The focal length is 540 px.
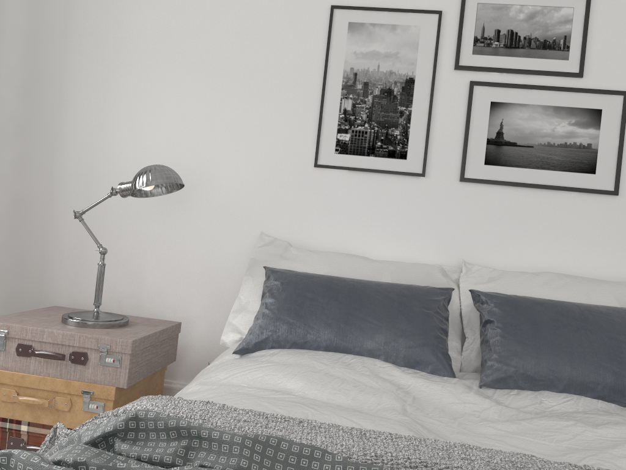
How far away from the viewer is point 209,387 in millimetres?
1673

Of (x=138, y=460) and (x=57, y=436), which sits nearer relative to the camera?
(x=138, y=460)

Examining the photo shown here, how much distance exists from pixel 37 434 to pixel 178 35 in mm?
1973

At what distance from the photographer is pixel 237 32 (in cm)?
277

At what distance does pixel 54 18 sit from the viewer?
9.52 ft

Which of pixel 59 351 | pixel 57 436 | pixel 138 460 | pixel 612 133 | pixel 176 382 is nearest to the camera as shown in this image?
pixel 138 460

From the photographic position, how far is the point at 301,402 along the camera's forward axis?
153 centimetres

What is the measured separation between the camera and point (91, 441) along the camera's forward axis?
1.03 m

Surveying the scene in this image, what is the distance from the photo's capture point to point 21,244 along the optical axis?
2.90 meters

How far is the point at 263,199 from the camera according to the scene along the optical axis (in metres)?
2.74

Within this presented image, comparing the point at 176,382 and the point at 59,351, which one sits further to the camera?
the point at 176,382

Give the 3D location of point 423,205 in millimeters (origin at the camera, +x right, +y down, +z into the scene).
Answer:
(537, -144, 2637)

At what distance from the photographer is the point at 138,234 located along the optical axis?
2.82 metres

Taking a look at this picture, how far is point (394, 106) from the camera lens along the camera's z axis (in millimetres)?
2657

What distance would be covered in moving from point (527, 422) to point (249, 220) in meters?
1.62

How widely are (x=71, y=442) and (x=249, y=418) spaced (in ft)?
1.28

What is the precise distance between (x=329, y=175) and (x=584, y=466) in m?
1.77

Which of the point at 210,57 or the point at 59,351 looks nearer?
the point at 59,351

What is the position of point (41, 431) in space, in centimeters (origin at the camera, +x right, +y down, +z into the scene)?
(-105, 76, 210)

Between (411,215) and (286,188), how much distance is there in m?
0.64

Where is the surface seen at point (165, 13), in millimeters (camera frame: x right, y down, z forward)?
(-769, -1150, 2822)

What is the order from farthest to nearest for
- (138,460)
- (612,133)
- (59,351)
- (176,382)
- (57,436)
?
(176,382) > (612,133) > (59,351) > (57,436) > (138,460)

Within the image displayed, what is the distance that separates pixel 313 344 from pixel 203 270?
98cm
